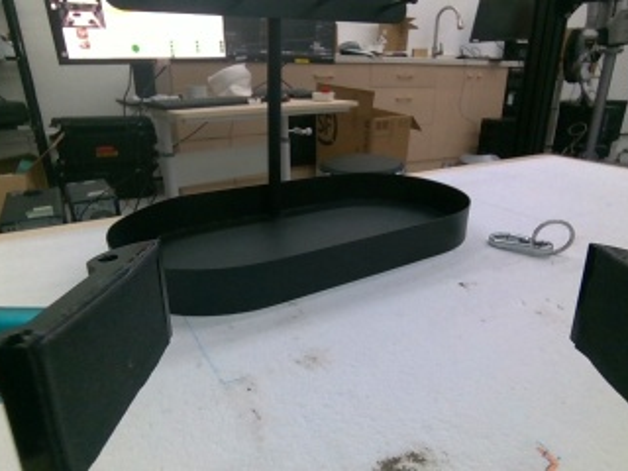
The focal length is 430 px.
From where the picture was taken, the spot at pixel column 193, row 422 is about 0.6 feet away.
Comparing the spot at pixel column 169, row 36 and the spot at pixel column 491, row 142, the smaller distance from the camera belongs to the spot at pixel column 169, row 36.
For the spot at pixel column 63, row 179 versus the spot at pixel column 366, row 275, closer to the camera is the spot at pixel column 366, row 275.
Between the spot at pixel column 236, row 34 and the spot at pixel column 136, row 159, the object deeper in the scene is the spot at pixel column 136, row 159.
